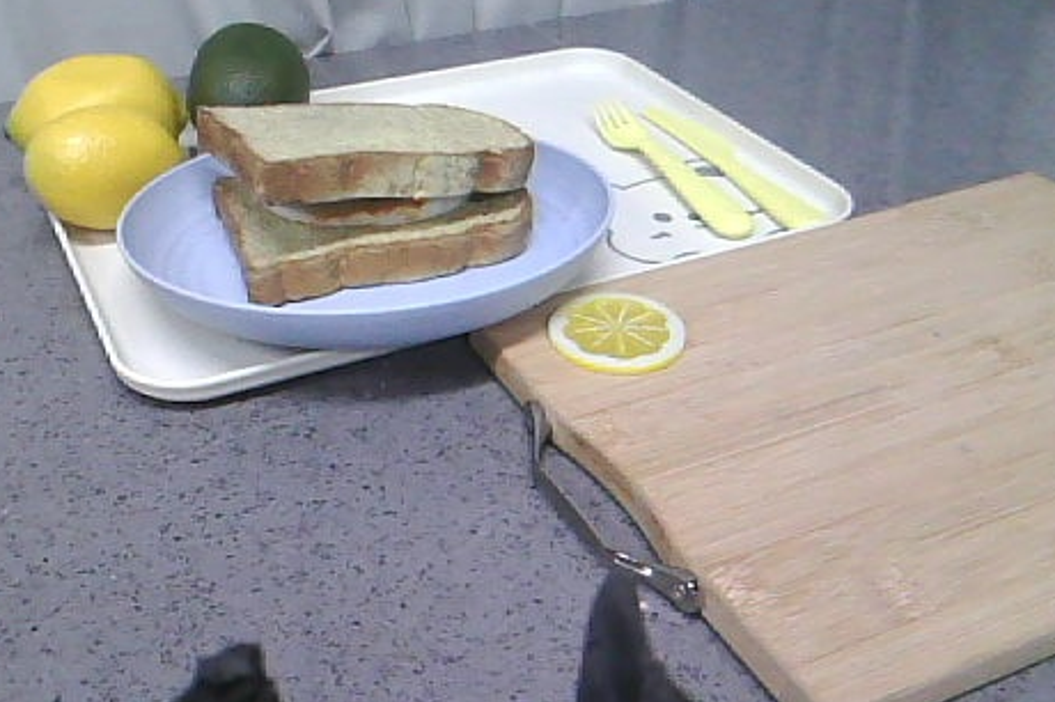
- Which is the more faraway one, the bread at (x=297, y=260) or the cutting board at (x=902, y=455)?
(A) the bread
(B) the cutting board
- (A) the bread
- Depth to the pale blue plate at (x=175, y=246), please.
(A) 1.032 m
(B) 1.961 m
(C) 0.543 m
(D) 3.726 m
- (C) 0.543 m
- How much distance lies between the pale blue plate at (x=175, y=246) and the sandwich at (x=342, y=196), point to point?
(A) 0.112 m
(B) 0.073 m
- (A) 0.112 m
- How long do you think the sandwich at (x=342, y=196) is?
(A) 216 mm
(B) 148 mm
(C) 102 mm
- (B) 148 mm
